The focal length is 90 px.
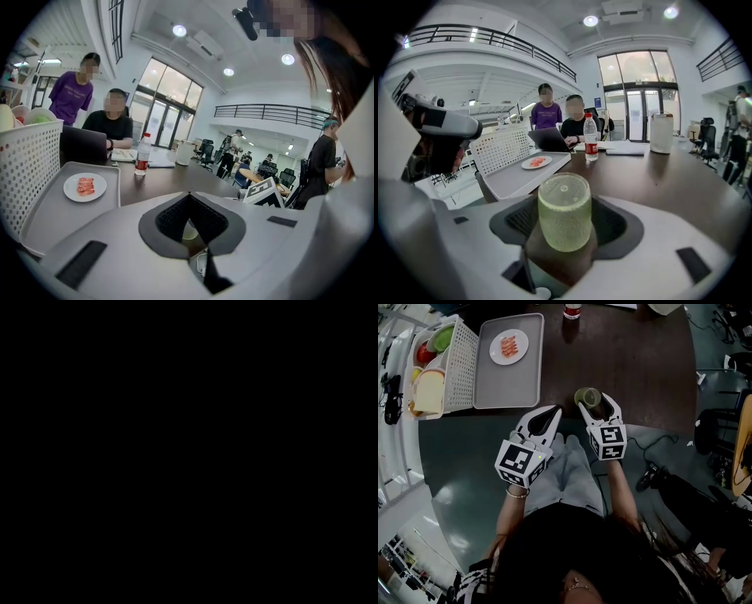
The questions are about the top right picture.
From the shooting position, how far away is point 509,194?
226 millimetres

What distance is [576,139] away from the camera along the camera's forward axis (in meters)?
0.730

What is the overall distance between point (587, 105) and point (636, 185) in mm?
4183

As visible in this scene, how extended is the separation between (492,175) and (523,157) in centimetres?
20.3

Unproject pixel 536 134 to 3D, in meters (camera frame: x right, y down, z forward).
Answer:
(-0.202, -0.121, 0.582)

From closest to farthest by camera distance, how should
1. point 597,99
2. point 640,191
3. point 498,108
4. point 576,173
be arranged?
point 640,191, point 576,173, point 498,108, point 597,99

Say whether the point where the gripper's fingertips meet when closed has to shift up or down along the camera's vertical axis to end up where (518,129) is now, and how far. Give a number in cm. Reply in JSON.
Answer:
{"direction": "up", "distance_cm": 17.5}

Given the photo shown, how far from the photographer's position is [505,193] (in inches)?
8.97

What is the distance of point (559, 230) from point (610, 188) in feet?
0.659

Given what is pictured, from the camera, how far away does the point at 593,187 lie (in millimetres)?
240

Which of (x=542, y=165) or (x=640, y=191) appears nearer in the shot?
(x=640, y=191)

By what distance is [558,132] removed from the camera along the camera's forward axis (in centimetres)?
51.1

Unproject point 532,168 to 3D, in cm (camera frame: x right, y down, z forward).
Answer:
(-14.4, 7.2, 35.6)

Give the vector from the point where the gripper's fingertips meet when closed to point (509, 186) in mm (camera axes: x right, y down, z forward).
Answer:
(-189, 67, 159)

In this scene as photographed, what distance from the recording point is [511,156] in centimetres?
43.9

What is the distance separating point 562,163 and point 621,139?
12.929 ft

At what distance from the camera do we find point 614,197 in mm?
190

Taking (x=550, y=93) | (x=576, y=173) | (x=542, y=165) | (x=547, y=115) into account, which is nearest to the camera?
(x=576, y=173)

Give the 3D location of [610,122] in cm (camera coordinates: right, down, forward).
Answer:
(169.0, -111.7, 306.2)

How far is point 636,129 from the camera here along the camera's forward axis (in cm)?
315.2

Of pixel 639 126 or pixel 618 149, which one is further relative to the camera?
pixel 639 126

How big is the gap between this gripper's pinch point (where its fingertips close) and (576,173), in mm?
232

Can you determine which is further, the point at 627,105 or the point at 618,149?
the point at 627,105

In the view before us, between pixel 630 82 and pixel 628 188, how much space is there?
4.648m

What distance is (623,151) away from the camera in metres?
0.447

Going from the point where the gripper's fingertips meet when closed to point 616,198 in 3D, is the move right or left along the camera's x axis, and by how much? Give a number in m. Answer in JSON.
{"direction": "right", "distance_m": 0.131}

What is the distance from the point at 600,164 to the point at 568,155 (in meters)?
0.162
